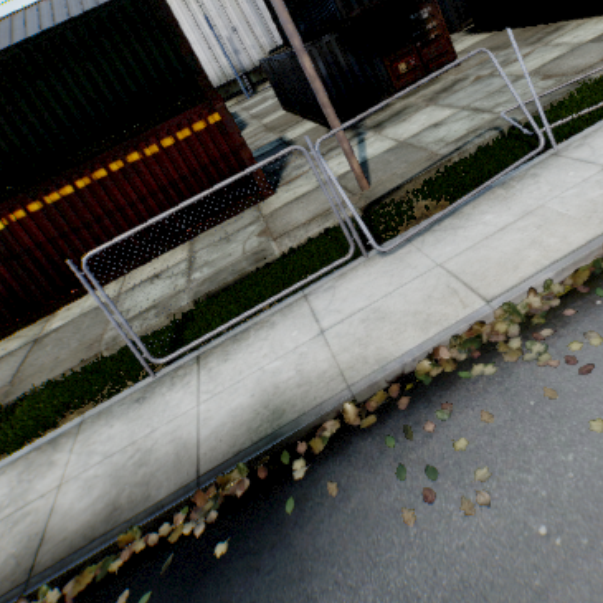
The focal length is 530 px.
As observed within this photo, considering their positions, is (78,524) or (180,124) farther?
(180,124)

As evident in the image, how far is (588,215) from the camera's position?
6433mm

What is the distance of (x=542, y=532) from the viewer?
4032mm

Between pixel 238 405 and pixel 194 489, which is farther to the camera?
pixel 238 405

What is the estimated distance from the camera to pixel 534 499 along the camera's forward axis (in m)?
4.25

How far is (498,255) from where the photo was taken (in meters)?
6.74

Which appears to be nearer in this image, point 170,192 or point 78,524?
point 78,524

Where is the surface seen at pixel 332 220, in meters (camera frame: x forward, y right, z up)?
(10.67, 0.67, 1.70)

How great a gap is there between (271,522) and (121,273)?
1058cm

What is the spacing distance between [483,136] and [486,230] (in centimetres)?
422

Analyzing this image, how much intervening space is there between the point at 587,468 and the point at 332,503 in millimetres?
2256

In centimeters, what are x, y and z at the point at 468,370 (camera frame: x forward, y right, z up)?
(568, 179, -70)

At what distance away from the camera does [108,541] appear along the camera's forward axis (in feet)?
20.2

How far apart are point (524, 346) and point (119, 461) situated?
5101mm

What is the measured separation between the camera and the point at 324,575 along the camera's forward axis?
15.5 feet

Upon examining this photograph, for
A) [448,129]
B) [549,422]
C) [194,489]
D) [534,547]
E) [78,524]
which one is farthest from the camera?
[448,129]

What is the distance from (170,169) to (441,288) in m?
9.27

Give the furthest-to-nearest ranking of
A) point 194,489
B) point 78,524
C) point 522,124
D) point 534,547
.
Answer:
point 522,124 > point 78,524 > point 194,489 > point 534,547

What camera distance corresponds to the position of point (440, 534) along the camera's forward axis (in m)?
4.45

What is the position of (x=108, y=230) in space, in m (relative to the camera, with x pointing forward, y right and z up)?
(14.12, -4.94, 1.96)

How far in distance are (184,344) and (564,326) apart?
20.1 feet

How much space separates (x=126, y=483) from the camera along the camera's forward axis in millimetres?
6821

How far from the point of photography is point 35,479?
7.95m
